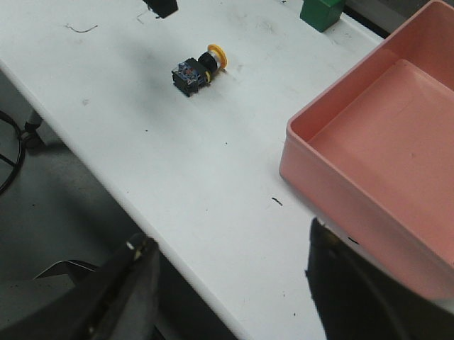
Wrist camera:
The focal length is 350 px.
> Which way is the pink bin at x=383, y=149 from the gripper, left or right?
right
